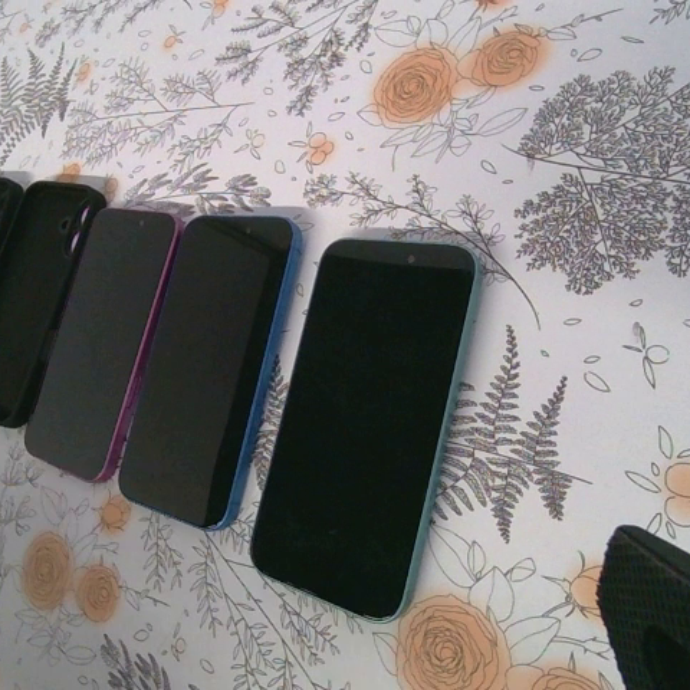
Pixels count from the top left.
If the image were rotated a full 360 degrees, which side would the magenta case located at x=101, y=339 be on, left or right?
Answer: left
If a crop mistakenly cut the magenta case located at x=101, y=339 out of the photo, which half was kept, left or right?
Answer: right
